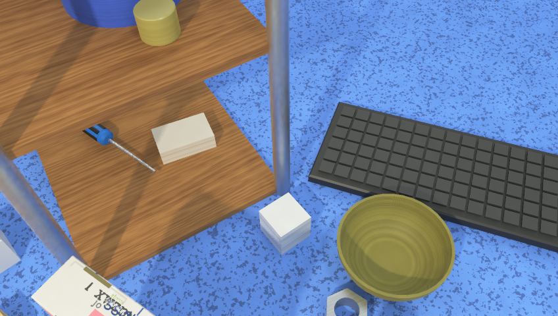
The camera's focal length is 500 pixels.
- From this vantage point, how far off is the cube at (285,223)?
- The distance between the lens and the cube at (285,223) is 514 millimeters.
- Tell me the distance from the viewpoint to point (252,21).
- Relative to the camera, point (252,21) sits at a depth of 431 millimeters.
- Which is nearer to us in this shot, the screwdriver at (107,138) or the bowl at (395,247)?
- Between the screwdriver at (107,138) and the bowl at (395,247), the lens is nearest to the bowl.
